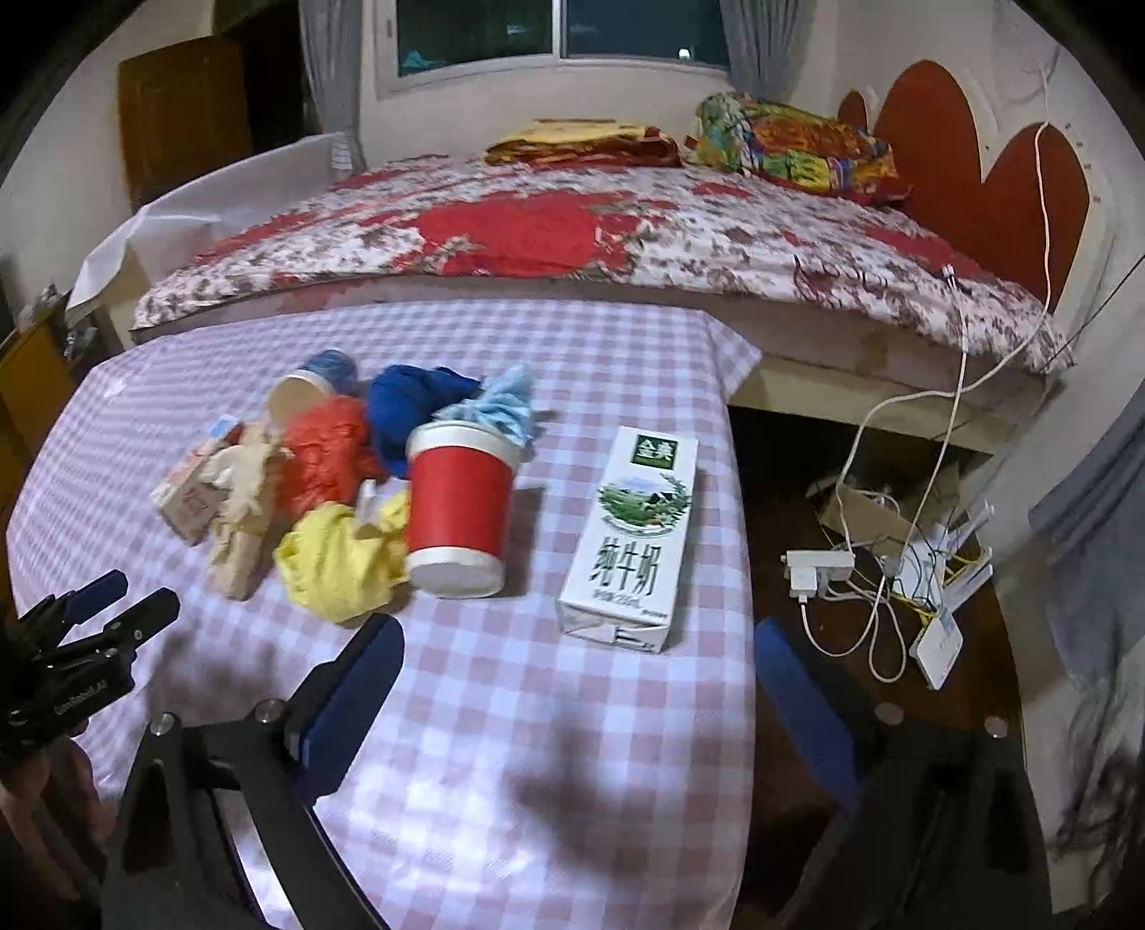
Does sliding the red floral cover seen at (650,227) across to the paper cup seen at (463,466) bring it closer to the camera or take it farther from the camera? closer
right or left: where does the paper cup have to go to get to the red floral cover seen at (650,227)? right
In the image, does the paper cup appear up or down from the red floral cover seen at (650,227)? down
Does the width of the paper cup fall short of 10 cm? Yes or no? yes
